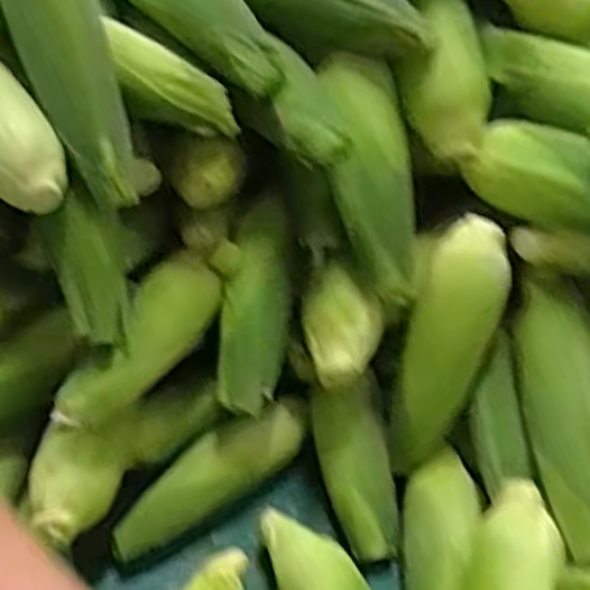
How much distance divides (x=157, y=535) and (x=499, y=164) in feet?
1.335

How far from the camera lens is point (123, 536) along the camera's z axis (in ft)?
2.271

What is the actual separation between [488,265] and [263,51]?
0.241 metres

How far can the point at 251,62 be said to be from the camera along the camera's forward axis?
0.676m

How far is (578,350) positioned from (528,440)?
0.077m

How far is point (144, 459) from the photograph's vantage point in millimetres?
769

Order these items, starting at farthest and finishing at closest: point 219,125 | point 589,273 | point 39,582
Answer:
point 589,273 → point 219,125 → point 39,582

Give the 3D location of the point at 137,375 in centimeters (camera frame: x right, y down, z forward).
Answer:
(-12.3, 6.3, 67.1)

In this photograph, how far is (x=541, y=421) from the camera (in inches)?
27.19

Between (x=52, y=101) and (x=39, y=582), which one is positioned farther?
(x=52, y=101)

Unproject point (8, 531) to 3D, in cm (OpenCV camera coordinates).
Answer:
(-11.6, 9.5, 33.6)

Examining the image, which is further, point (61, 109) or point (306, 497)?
point (306, 497)

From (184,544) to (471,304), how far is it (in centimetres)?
31.9

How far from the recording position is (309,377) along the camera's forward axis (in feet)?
2.558

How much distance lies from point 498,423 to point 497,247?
0.141 meters

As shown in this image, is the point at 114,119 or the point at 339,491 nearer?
the point at 114,119

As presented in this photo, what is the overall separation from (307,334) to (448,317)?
0.114m

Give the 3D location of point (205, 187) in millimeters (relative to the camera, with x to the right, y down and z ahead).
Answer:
(-73, -85, 714)

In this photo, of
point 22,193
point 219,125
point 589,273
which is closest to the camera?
point 22,193

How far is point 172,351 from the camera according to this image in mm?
702

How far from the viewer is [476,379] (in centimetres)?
75.1

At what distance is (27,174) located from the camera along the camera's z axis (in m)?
0.590

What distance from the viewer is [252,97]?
2.235ft
